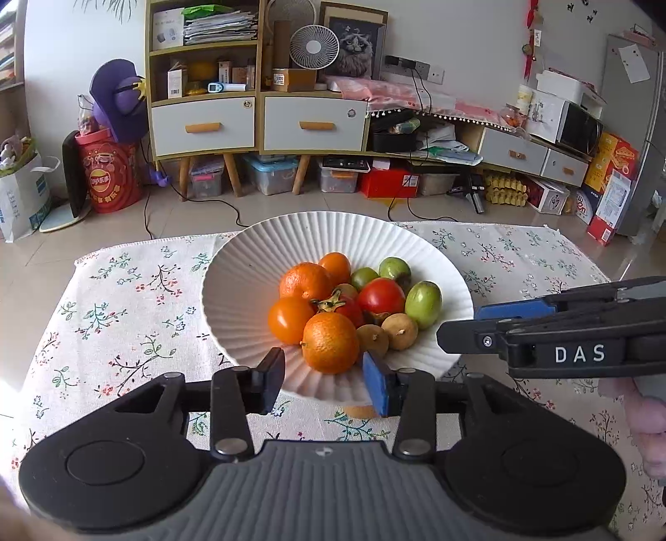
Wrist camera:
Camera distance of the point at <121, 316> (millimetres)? 235 mm
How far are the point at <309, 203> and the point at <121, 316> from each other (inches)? 37.2 in
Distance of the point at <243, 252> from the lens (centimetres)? 25.8 cm
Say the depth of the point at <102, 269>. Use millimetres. 279 mm
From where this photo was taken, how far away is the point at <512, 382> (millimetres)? 215 mm
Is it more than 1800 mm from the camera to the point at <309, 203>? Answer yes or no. no
